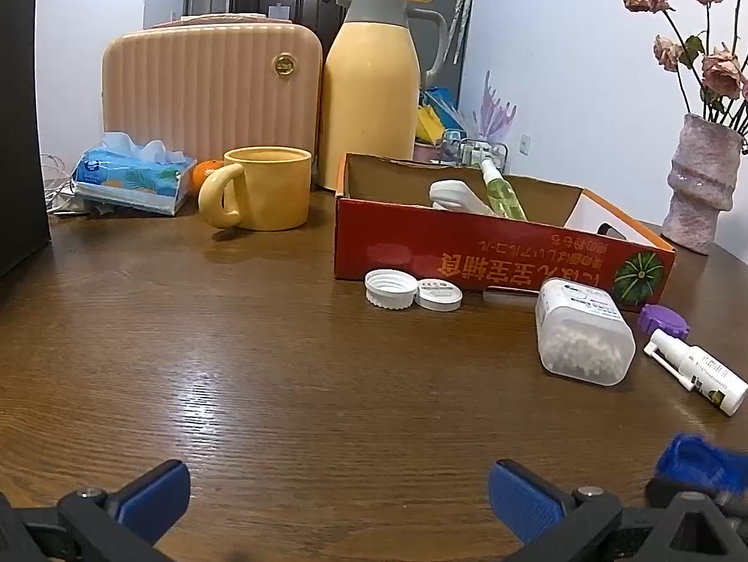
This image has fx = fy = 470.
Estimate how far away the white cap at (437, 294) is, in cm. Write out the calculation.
Actual span: about 3.5 cm
Edges: (417, 291), (461, 299)
Span in the image = sqrt((461 - 417)^2 + (299 - 291)^2) = 45 px
Distance = focal length * actual span / span in the image = 470 * 3.5 / 45 = 36.6 cm
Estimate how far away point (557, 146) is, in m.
1.575
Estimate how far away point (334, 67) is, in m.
0.553
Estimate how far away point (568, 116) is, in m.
1.462
